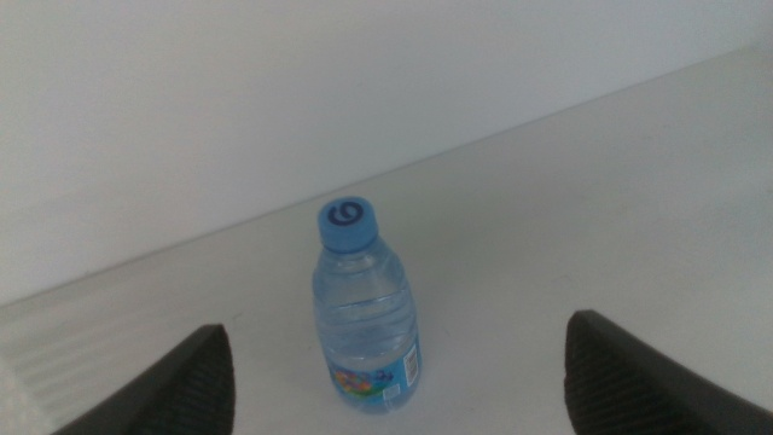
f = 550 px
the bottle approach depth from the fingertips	0.17 m
